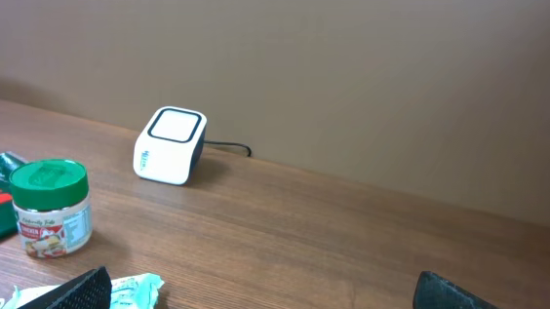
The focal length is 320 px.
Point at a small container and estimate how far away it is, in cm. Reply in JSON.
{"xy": [49, 188], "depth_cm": 29.2}
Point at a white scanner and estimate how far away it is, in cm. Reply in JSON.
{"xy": [171, 139], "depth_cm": 49.0}
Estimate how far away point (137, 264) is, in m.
0.34
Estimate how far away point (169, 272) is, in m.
0.33
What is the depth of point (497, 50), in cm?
49.1
